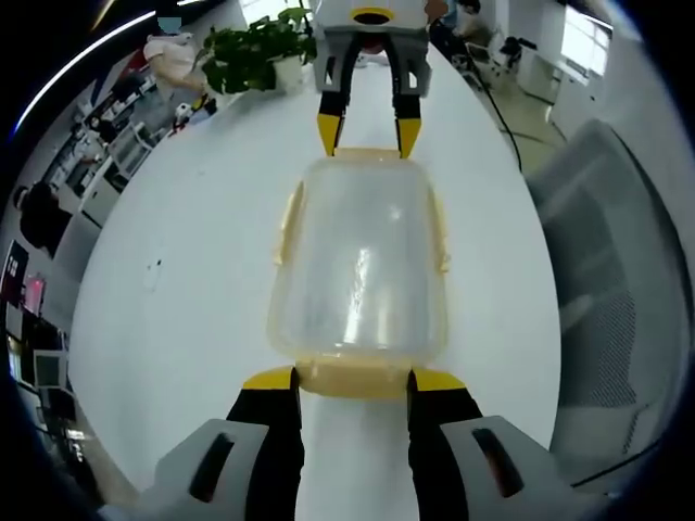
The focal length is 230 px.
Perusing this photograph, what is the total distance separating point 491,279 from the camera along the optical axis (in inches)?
8.54

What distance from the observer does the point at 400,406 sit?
0.177 m

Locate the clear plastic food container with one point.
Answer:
[357, 261]

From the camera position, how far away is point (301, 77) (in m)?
0.478

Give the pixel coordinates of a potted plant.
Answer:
(254,49)

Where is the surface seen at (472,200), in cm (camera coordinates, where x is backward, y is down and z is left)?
(-26.5, -8.0, -15.6)

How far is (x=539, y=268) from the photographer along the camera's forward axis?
8.32 inches

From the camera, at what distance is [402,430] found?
0.543ft

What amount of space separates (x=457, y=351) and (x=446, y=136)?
337 millimetres

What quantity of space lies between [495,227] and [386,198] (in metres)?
0.143

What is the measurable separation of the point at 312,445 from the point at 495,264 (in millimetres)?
269

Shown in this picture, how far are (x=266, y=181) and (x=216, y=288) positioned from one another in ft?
0.591

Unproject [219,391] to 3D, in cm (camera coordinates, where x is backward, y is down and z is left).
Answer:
(-19.9, 14.6, 15.1)

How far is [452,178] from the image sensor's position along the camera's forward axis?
11.23 inches

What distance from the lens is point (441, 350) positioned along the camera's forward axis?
189 mm

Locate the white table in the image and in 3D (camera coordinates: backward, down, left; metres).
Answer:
(163, 305), at (-0.258, 0.066, 0.289)

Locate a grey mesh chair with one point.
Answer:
(608, 305)

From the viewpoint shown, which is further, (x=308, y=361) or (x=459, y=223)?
(x=459, y=223)

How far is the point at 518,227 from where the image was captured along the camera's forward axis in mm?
239

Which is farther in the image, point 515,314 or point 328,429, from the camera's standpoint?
point 515,314
